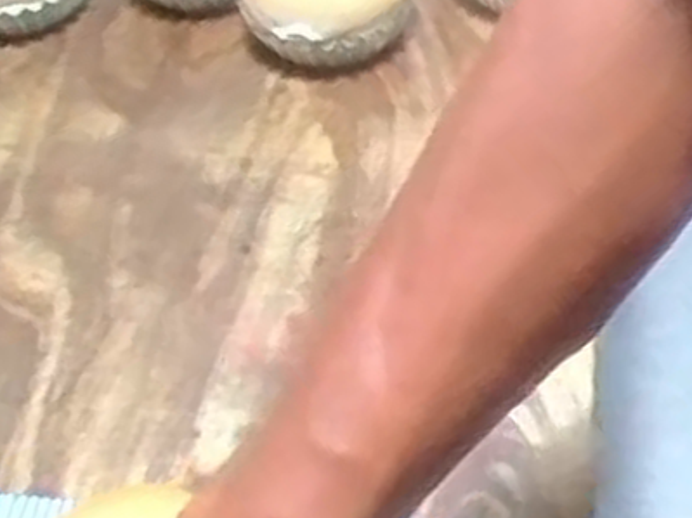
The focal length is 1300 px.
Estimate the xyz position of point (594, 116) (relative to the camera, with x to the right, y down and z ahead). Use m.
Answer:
(0.066, -0.038, 0.345)

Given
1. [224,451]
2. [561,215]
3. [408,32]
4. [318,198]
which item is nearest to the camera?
[561,215]

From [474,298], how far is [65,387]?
288 mm

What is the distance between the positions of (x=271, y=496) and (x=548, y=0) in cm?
15.9

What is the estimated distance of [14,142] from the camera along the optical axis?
27.53 inches

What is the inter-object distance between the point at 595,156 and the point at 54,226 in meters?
0.379

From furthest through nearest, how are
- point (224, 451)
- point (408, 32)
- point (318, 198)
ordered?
1. point (408, 32)
2. point (318, 198)
3. point (224, 451)

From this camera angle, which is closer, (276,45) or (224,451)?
(224,451)

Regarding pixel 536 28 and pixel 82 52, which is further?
pixel 82 52

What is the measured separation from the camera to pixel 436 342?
1.178ft

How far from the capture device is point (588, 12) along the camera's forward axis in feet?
1.127

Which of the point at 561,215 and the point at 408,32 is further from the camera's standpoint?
the point at 408,32

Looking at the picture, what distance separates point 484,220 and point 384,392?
0.180ft

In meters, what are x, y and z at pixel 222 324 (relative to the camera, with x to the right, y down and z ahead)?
(-0.057, 0.030, 0.608)

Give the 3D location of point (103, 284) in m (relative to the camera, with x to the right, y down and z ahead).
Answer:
(-0.116, 0.012, 0.627)

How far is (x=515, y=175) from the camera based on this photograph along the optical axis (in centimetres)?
35.4

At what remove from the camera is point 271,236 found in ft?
2.094

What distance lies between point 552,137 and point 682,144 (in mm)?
36

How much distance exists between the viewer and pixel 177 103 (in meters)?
0.715

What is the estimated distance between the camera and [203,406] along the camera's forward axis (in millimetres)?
578

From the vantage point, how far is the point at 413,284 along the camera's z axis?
36.2 cm

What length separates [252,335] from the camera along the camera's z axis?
1.972ft

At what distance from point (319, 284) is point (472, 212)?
25.9cm
